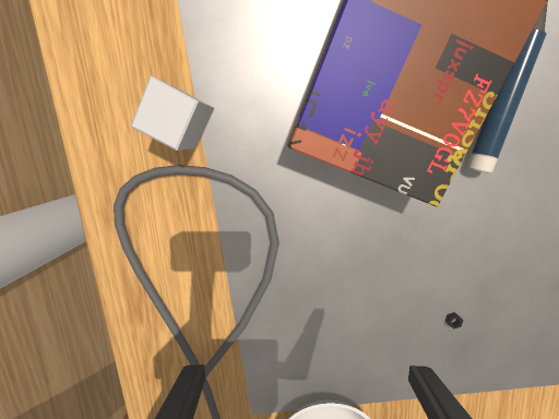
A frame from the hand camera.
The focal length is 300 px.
Find the depth of the nut at pixel column 454, row 323. In inches, please.
Answer: 8.7 inches
Length of the straight line joining the block at pixel column 171, row 116 and the nut at pixel column 454, row 323 (inches)?
Answer: 9.3 inches
Now find how far the marker at pixel column 507, row 103 is from the box at pixel column 409, row 87. In inches, please.
Answer: 2.7 inches
How far from the camera would you say point column 257, row 150 is (inches)?
Answer: 7.5 inches
Camera-to-marker at pixel column 507, row 103 range (inches)?
Answer: 6.8 inches
What is the depth value of point column 283, row 110 (inches)?
Answer: 7.3 inches
Please tell me whether point column 94, row 165 or the box at pixel column 409, row 87 is farther from the camera.
Answer: point column 94, row 165
